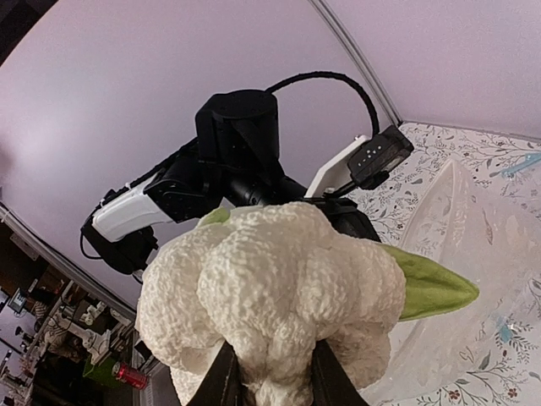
So how far away from us is pixel (349, 225) in this picture? In inches, please. -> 9
Between the cauliflower at (270, 296) and pixel (479, 174), what's the distance? In inches, please. -> 25
Pixel (144, 48) — depth? In inches, please. -> 23
Say the depth of the cauliflower at (270, 296). In inches, please. -> 3
Pixel (144, 48) and pixel (385, 191): distance? In inches, please. -> 28
